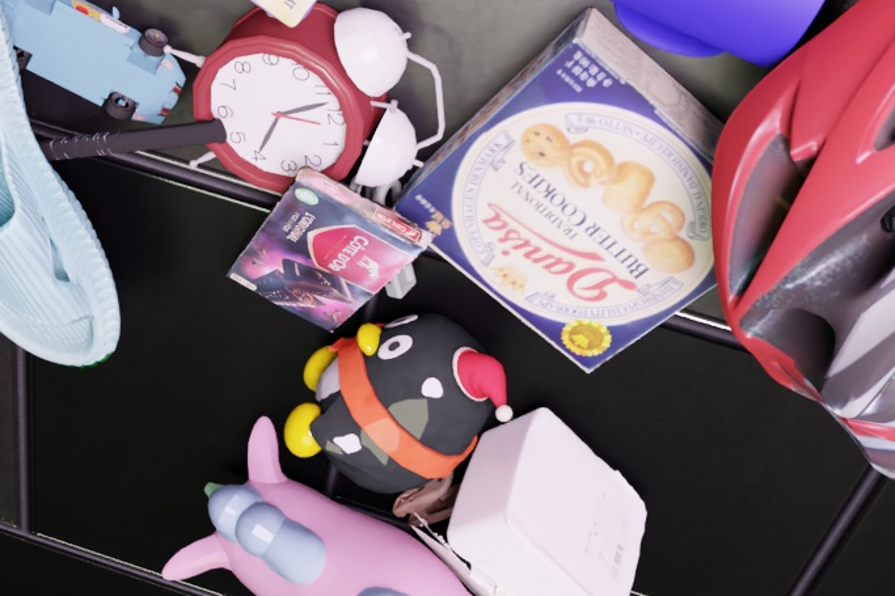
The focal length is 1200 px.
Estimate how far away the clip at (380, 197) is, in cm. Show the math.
Edges: (354, 179), (393, 298)
True span ≈ 7.0 cm
Span in the image = √((393 - 354)² + (298 - 179)²) = 125 px
Distance = focal length × true span / span in the image = 1200 × 7.0 / 125 = 67.2 cm
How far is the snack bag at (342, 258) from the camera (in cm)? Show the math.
Edges: (268, 214), (384, 287)
True span ≈ 7.5 cm
Span in the image = √((384 - 268)² + (287 - 214)²) = 137 px
Distance = focal length × true span / span in the image = 1200 × 7.5 / 137 = 65.7 cm
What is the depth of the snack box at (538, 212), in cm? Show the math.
Edges: (489, 295), (692, 95)
True span ≈ 14.5 cm
Span in the image = √((692 - 489)² + (295 - 95)²) = 285 px
Distance = focal length × true span / span in the image = 1200 × 14.5 / 285 = 61.1 cm
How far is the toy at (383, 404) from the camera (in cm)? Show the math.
Edges: (286, 418), (512, 418)
True span ≈ 12.9 cm
Span in the image = 512 - 286 = 226 px
Distance = focal length × true span / span in the image = 1200 × 12.9 / 226 = 68.5 cm
